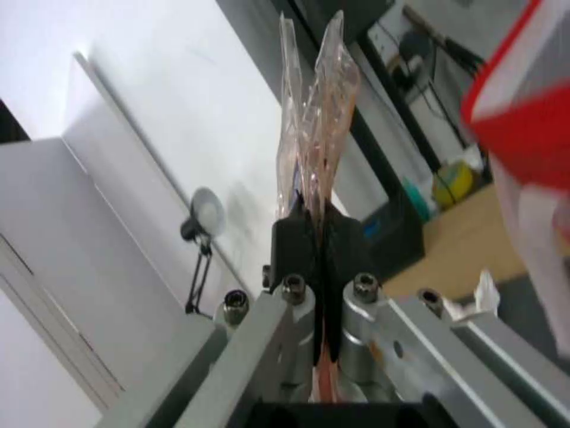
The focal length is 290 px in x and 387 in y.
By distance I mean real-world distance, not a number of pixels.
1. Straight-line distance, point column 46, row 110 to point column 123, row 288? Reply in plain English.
Straight-line distance, point column 46, row 110 to point column 123, row 288: 0.70 meters.
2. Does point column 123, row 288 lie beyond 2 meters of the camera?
No.
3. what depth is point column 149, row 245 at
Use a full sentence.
The distance between the camera and point column 149, row 245 comes out to 1.28 meters.
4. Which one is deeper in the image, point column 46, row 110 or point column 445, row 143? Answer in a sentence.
Measured from the camera, the farther of point column 445, row 143 and point column 46, row 110 is point column 445, row 143.
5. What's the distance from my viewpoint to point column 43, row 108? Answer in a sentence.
From where the picture was taken, point column 43, row 108 is about 1.27 meters away.
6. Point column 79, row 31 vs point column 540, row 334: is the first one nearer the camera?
No.
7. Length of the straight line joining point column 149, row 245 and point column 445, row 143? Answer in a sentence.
The Euclidean distance from point column 149, row 245 to point column 445, row 143 measures 1.67 meters.
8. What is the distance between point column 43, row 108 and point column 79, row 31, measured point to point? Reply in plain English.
Straight-line distance, point column 43, row 108 to point column 79, row 31: 0.43 meters.
